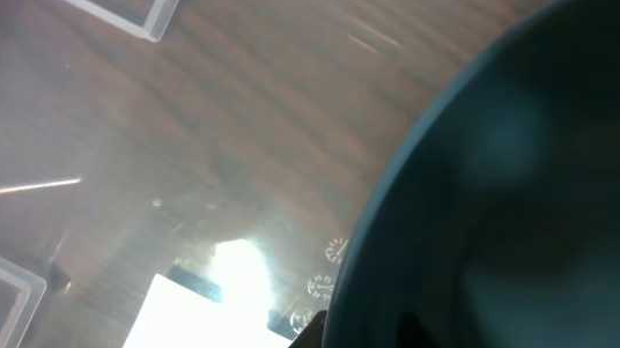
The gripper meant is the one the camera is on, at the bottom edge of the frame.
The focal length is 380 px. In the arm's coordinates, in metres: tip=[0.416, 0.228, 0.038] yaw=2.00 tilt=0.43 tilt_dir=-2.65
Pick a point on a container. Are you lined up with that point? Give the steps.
Container: at (21, 286)
Spot straight below the gripper: (366, 301)
Offset right in the picture ≈ -0.132 m
Offset up in the picture ≈ 0.002 m
Picture right, in the arm's axes = (cos(yaw), sin(yaw)) = (cos(2.00), sin(2.00)) = (-0.416, 0.909)
Picture up, in the arm's axes = (-sin(yaw), cos(yaw)) = (-0.909, -0.416)
Move = offset right · picture right + offset up · picture up = -0.132 · (-0.416, 0.909) + 0.002 · (-0.909, -0.416) = (0.053, -0.121) m
New position = tip + move = (0.416, 0.228) + (0.053, -0.121) = (0.469, 0.107) m
Distance to move = √(0.053² + (-0.121)²) = 0.132 m
Lined up (within 0.02 m)? 0.132 ≥ 0.02, so no
